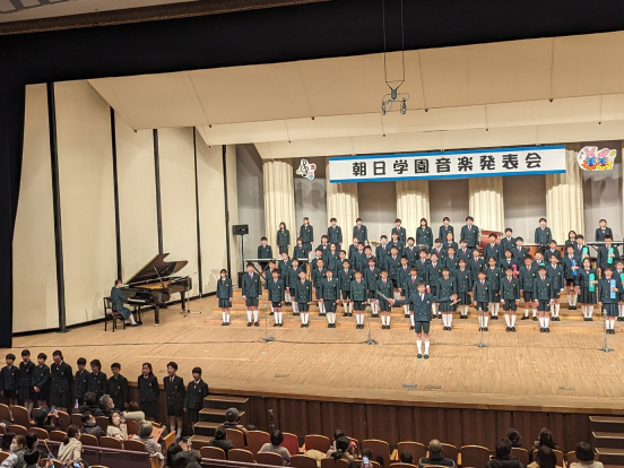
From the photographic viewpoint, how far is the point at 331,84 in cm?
1339

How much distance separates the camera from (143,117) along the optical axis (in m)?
15.2

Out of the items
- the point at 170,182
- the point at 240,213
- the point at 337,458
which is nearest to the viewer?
the point at 337,458

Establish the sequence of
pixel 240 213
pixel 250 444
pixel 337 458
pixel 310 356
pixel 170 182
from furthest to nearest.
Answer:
pixel 240 213 → pixel 170 182 → pixel 310 356 → pixel 250 444 → pixel 337 458

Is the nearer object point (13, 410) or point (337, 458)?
point (337, 458)

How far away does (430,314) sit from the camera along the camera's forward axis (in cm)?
1133

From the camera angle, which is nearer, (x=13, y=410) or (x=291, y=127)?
(x=13, y=410)

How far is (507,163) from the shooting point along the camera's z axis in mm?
18026

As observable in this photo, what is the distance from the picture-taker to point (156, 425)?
9.03 m

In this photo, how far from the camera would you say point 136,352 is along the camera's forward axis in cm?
1218

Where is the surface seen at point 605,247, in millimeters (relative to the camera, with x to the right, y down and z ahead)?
(4969, 202, 13906)

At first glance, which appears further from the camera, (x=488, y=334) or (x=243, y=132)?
(x=243, y=132)

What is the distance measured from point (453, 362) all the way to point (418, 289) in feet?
3.58

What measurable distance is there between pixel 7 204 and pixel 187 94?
3.97m

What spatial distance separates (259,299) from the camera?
586 inches

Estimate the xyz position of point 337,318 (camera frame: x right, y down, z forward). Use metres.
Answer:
(0.44, 1.55, 14.46)

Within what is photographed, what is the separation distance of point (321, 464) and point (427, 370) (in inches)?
150

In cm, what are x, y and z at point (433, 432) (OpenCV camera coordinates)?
(139, 230, 932)

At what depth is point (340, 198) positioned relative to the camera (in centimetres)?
1982

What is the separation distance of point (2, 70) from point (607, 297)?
10.3 meters

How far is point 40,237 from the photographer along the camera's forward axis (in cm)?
1359

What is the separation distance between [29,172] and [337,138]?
24.8ft

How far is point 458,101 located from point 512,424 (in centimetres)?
635
